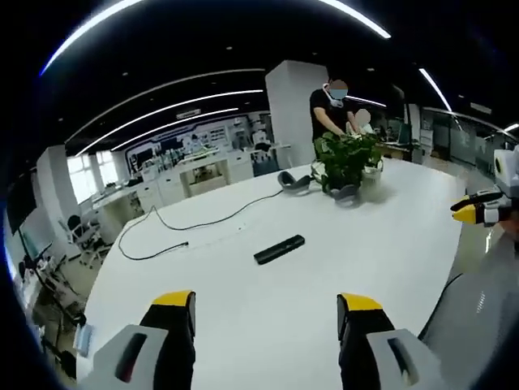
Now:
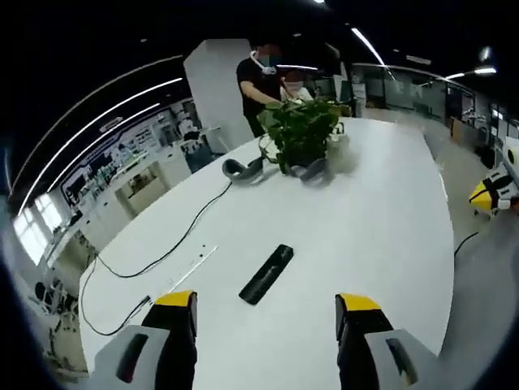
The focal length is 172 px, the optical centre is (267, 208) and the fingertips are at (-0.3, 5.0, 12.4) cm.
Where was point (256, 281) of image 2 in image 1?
[269, 251]
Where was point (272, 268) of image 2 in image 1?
[285, 247]
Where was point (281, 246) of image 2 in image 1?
[297, 236]
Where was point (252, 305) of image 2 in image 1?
[259, 265]
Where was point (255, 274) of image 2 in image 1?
[270, 247]
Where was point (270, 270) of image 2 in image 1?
[283, 248]
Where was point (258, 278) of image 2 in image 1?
[272, 250]
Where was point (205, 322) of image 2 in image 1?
[221, 269]
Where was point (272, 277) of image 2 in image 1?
[282, 252]
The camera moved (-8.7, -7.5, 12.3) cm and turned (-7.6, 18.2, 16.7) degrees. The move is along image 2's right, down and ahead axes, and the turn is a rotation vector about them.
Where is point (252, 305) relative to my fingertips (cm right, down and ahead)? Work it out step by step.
In image 1: (259, 265)
Lens distortion: too large to triangulate
Depth by eye ~ 28.8 cm
Right of the camera ~ -2.9 cm
Down from the camera ~ 18.5 cm
Offset = (right, down, depth) - fingertips = (-2.9, 18.5, 28.8) - (-0.3, 5.0, 12.4) = (-2.6, 13.5, 16.4) cm
If I closed now, would that point be between the fingertips? no
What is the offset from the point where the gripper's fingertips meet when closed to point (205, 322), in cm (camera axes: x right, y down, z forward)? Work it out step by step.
In image 1: (221, 269)
Lens distortion: too large to triangulate
Depth by eye ~ 27.1 cm
Right of the camera ~ -12.5 cm
Down from the camera ~ 22.9 cm
Offset = (right, down, depth) - fingertips = (-12.5, 22.9, 27.1) - (-0.3, 5.0, 12.4) = (-12.2, 17.9, 14.7) cm
If I closed now, would that point be between the fingertips? no
